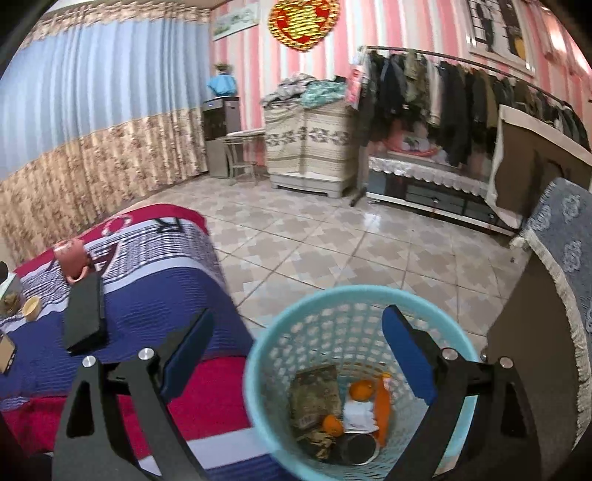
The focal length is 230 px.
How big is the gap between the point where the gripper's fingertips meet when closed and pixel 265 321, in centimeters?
75.4

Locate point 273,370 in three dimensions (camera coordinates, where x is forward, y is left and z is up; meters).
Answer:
(0.228, 0.027, -0.144)

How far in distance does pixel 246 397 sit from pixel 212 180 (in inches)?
107.41

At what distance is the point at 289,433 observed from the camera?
24.3cm

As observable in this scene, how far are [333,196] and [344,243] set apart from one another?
28.19 inches

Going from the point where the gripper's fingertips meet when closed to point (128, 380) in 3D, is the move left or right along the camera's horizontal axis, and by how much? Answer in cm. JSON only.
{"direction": "left", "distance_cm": 5.6}

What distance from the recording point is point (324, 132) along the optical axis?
1635mm

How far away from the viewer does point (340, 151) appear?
1674 mm

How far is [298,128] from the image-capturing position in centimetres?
170.3

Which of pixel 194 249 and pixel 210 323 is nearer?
pixel 210 323

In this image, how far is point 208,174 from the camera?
278.1 cm

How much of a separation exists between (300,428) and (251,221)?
1408 millimetres

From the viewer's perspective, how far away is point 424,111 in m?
1.233

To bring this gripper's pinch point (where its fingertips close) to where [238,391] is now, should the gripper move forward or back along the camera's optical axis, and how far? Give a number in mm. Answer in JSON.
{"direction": "forward", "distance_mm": 42}

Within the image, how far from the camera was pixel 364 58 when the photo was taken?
3.971 feet

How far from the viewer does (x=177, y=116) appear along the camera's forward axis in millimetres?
2123

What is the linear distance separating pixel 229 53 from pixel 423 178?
2.660 metres

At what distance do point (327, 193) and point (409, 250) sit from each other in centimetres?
92.4

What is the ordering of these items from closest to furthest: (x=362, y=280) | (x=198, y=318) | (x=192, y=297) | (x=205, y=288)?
(x=198, y=318)
(x=192, y=297)
(x=205, y=288)
(x=362, y=280)

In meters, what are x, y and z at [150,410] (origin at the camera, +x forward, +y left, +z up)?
(0.040, 0.041, -0.047)

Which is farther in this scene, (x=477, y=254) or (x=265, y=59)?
(x=265, y=59)

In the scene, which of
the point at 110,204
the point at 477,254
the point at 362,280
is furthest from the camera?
the point at 110,204

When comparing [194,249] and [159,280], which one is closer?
[159,280]

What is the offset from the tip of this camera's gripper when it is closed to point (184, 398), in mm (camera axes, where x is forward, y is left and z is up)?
(21, 101, -102)

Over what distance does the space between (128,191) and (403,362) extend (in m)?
2.753

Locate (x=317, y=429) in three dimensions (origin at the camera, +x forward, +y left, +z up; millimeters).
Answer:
(262, -32, -285)

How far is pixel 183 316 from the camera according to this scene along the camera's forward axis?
23.7 cm
